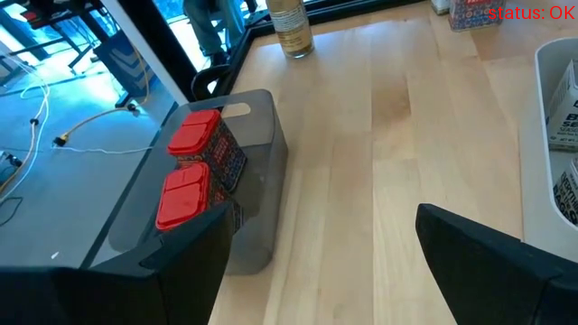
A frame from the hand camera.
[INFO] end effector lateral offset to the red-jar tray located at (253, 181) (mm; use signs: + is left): +59
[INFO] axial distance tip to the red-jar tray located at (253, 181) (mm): 243
